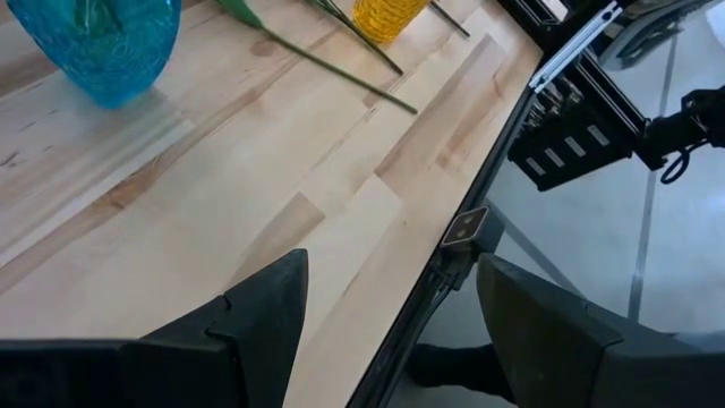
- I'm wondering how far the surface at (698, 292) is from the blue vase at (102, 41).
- Looks like 3150 mm.
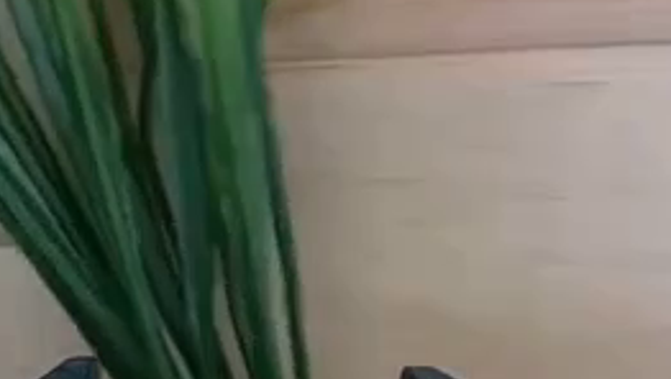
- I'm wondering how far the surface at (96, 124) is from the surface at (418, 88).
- Looks like 45 mm.
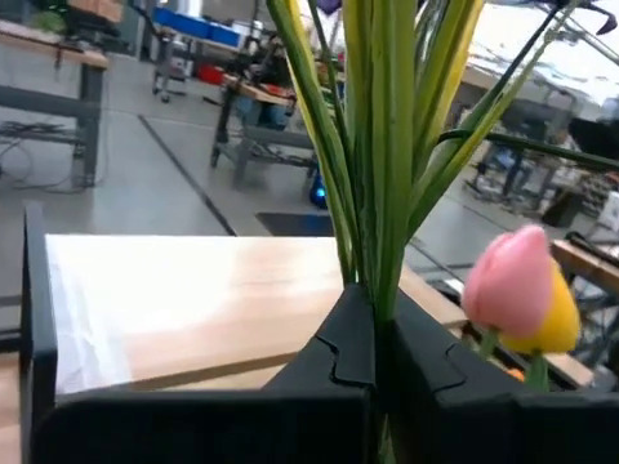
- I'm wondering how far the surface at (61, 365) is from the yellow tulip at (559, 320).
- Looks like 277 mm.
